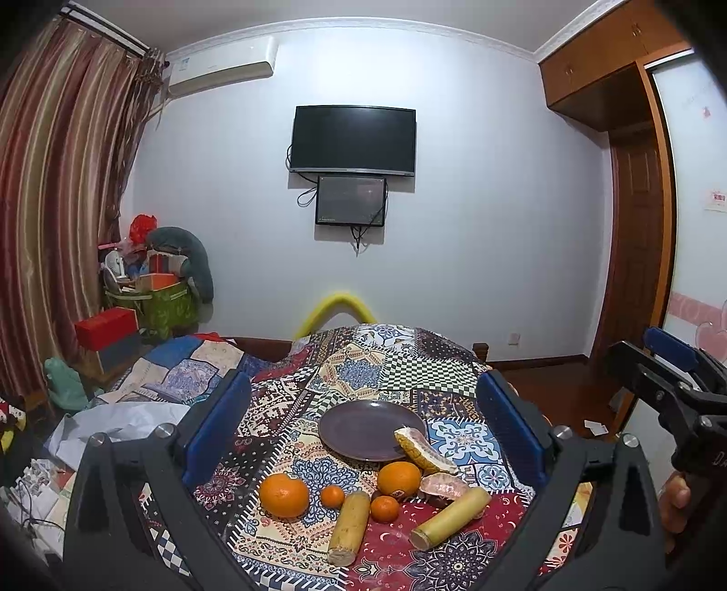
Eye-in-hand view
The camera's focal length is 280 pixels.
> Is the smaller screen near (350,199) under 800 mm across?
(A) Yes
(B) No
A
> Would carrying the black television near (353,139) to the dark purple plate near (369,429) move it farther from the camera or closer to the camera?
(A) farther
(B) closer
B
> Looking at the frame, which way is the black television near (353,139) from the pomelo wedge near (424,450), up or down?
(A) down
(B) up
B
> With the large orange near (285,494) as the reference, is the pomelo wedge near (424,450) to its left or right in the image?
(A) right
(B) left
A
